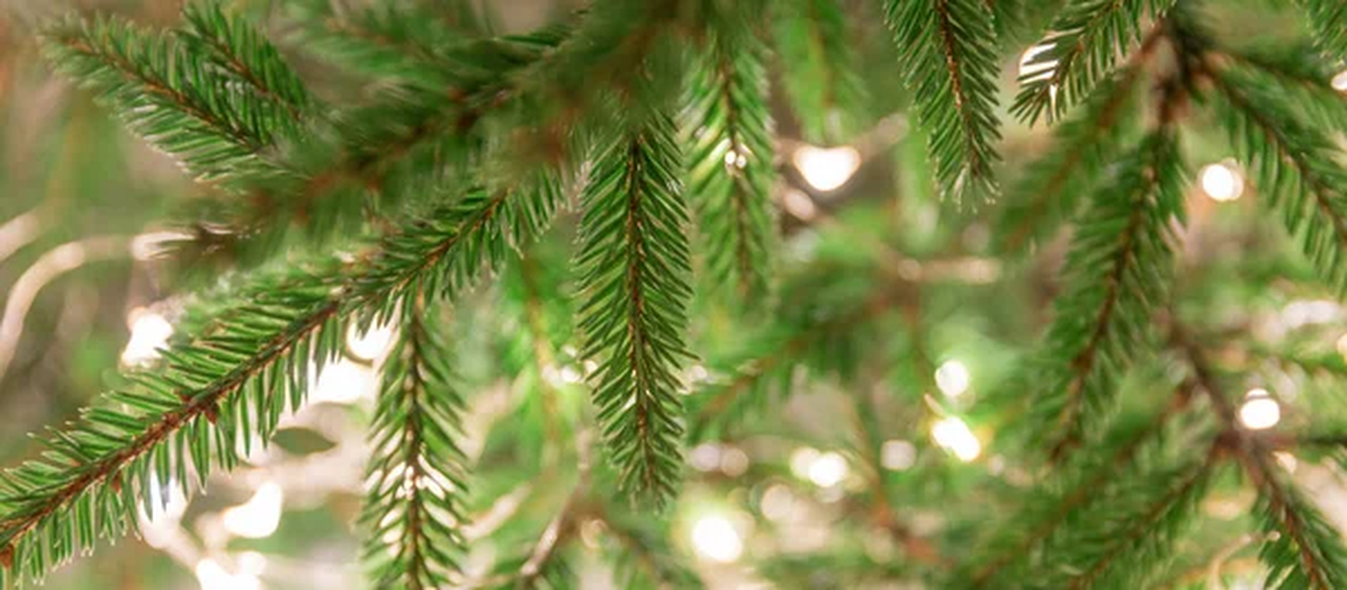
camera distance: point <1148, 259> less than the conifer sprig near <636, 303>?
no
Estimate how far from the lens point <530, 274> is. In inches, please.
The depth is 22.0 inches.
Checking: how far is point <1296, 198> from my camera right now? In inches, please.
Roughly 19.1 inches from the viewpoint.
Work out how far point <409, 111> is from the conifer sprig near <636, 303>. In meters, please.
Just about 0.085 meters.
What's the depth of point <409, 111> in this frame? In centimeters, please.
37.6 centimeters or so.
